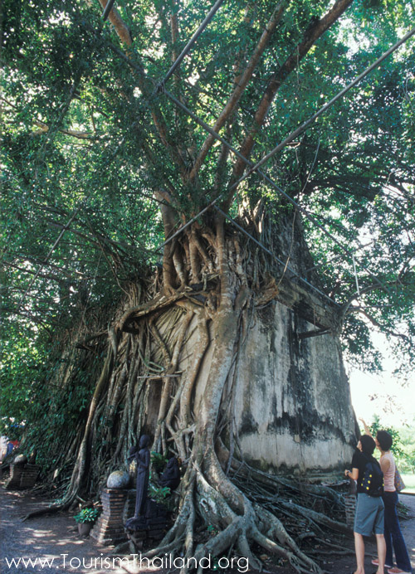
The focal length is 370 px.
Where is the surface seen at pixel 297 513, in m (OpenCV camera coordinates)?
(1.08, 2.72, 4.46)

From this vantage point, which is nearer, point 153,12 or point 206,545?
point 206,545

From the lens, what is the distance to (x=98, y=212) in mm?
6156

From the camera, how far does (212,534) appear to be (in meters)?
3.70

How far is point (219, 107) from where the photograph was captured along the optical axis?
6.30 meters

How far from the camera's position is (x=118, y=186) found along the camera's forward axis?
5.38 m

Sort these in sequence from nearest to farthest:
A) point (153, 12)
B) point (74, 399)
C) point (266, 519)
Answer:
1. point (266, 519)
2. point (153, 12)
3. point (74, 399)

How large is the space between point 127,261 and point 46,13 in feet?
13.6

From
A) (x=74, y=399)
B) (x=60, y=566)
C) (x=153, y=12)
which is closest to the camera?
(x=60, y=566)

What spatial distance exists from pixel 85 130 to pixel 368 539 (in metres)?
8.55

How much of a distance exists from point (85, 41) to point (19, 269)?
15.9 feet

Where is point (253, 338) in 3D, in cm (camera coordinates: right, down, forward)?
(74, 83, 596)

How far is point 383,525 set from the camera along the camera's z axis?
304cm

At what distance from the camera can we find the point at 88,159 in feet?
15.4

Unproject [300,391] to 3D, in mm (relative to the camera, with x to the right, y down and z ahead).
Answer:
(1642, 1848, 6594)

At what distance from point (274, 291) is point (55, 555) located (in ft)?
14.7

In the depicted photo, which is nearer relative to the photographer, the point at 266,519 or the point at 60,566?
the point at 60,566

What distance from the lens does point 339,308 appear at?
8547 millimetres

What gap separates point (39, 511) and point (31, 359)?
5378 mm

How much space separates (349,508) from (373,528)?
1.94 m

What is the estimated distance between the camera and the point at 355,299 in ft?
27.8

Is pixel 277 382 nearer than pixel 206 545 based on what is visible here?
No

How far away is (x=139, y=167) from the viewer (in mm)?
5059
